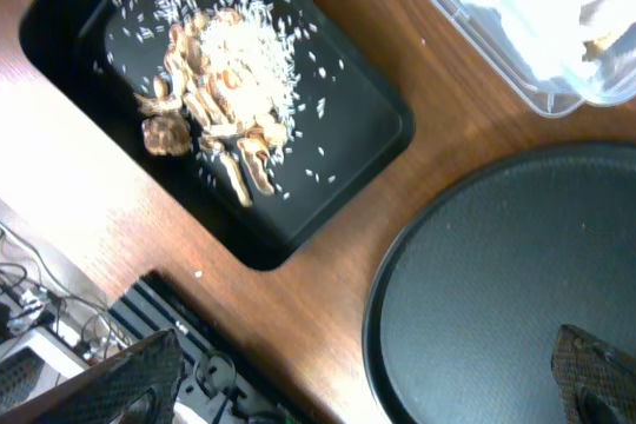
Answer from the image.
Lateral shift needed to align the end effector with the shallow black rectangular tray at (70, 33)?
left 10.0 inches

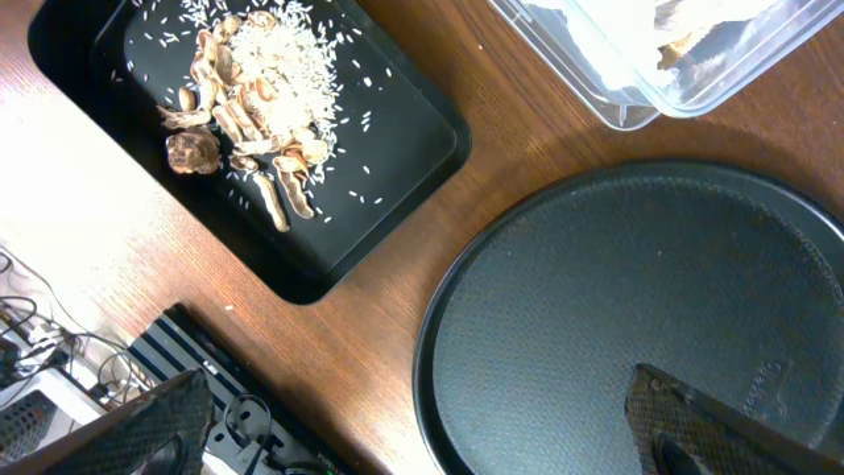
Lateral shift needed to align the end effector with the round black tray at (687, 211)?
right 7.8 inches

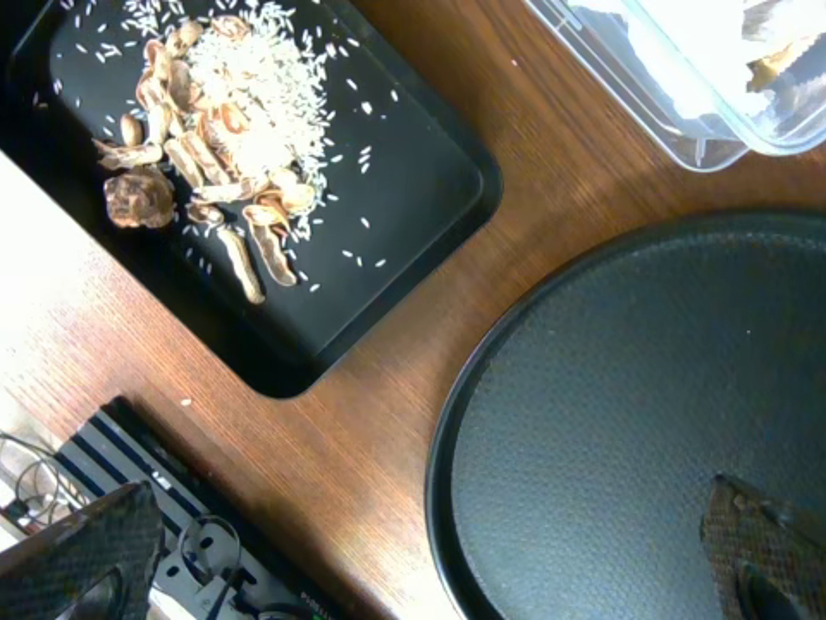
Lateral shift needed to align the end effector with the shallow black rectangular tray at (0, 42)?
left 9.8 inches

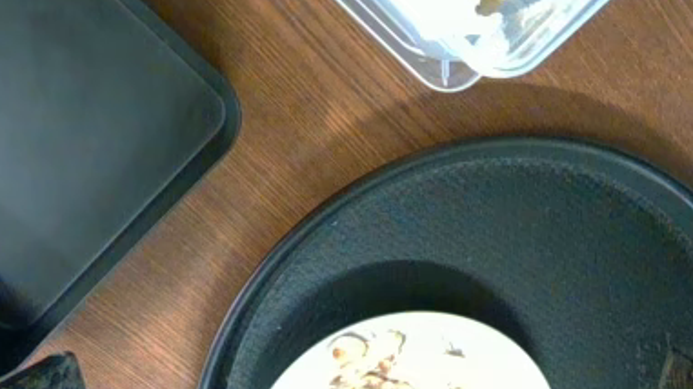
Lateral shift needed to align the end effector with the round black tray at (532, 235)?
right 3.5 inches

